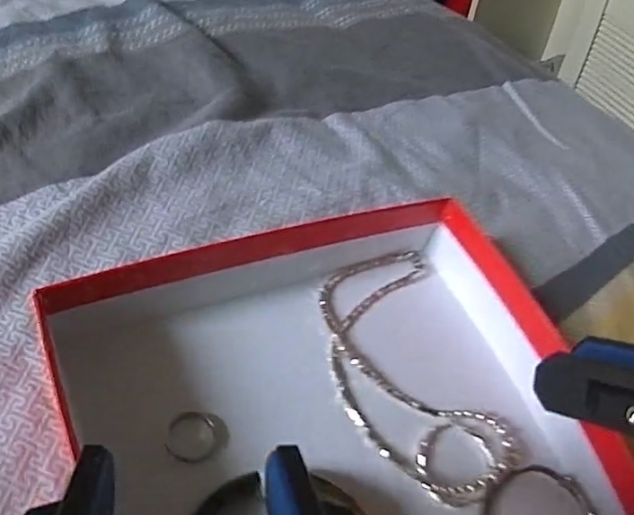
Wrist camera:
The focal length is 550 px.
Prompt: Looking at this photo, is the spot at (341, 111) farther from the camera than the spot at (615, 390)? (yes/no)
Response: yes

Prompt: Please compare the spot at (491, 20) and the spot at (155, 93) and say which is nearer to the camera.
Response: the spot at (155, 93)

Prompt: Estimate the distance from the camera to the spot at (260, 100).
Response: approximately 37.5 cm

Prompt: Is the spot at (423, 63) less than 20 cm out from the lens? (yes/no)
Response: no

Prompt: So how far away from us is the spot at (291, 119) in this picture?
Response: approximately 35.5 cm

